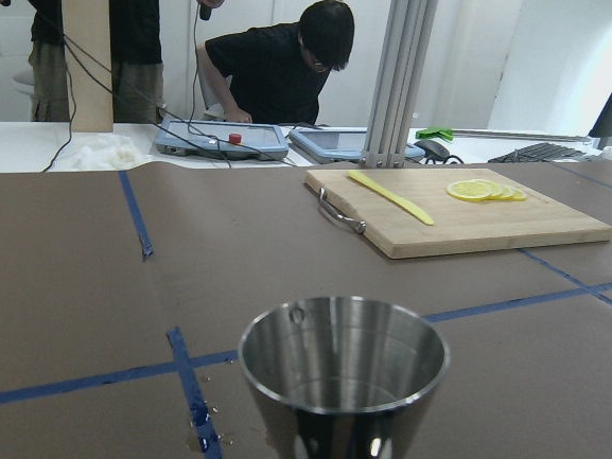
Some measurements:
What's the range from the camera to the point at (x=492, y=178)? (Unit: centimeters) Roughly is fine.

76 cm

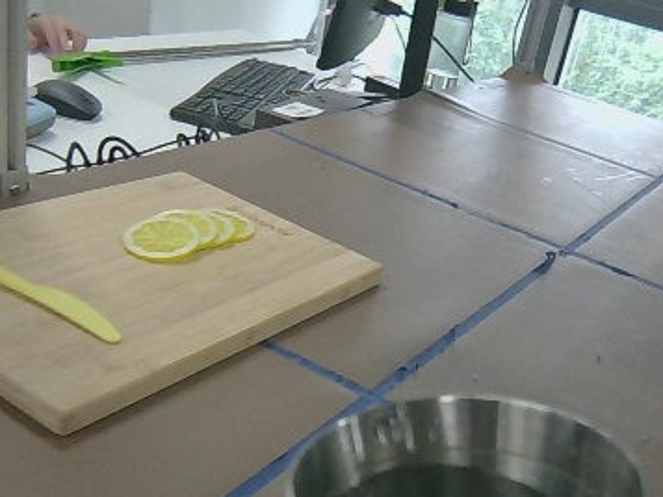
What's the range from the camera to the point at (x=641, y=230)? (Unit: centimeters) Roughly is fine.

99 cm

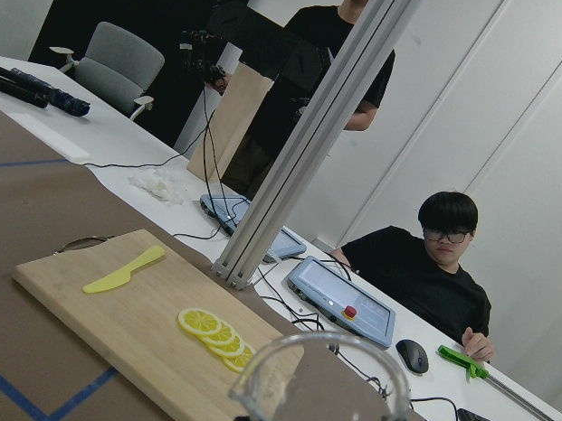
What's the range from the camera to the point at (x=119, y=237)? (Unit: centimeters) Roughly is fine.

64 cm

